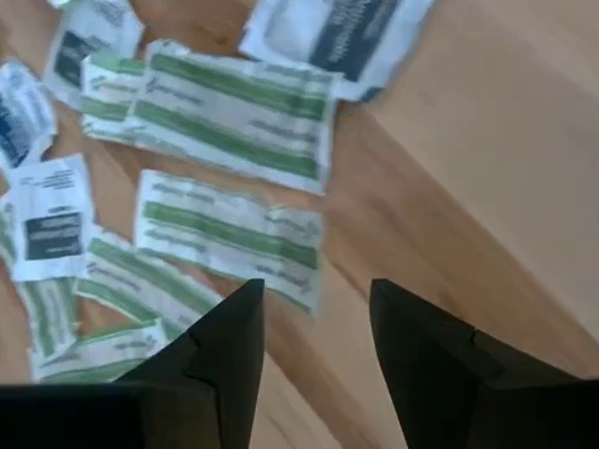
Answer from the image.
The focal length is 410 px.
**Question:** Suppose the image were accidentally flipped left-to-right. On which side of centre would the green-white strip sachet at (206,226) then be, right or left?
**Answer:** right

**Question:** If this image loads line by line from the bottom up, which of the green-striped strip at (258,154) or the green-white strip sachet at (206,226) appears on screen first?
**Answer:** the green-white strip sachet

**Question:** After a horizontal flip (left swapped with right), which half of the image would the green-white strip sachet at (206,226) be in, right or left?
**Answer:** right

